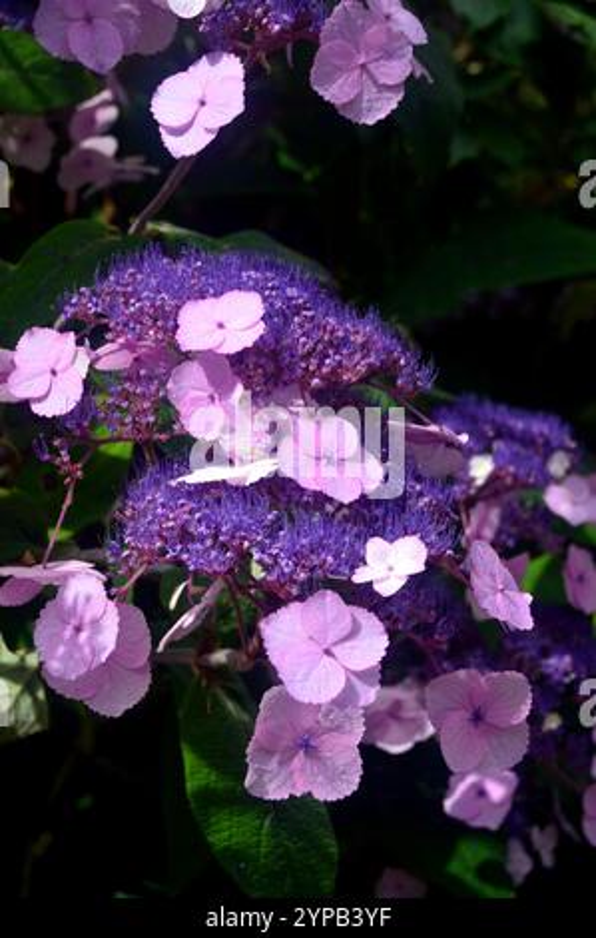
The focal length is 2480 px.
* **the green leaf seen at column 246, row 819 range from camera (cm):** 64
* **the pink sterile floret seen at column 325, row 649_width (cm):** 3
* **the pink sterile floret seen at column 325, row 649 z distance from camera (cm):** 57
